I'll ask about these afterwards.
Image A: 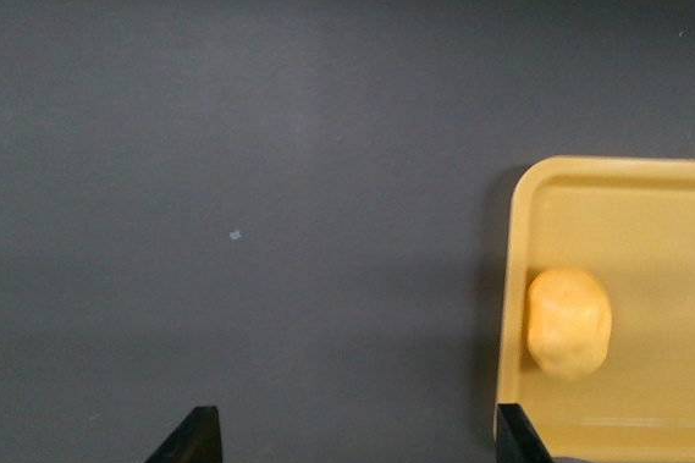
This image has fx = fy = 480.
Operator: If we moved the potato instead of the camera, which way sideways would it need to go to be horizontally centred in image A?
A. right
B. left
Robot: B
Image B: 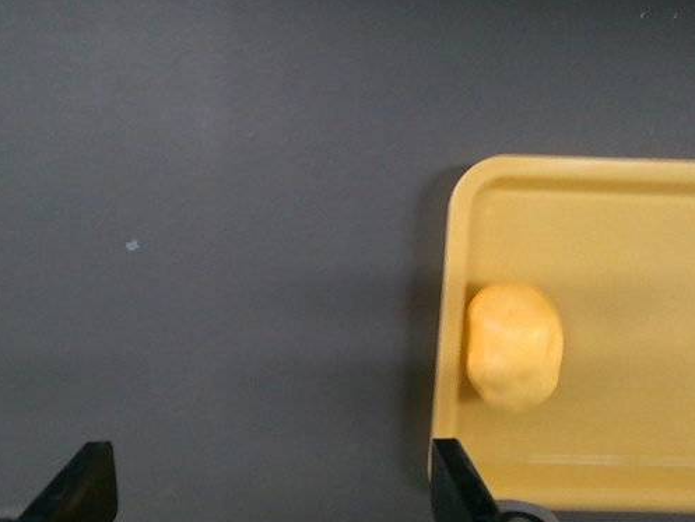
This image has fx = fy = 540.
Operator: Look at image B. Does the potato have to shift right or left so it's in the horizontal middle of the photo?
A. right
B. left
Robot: B
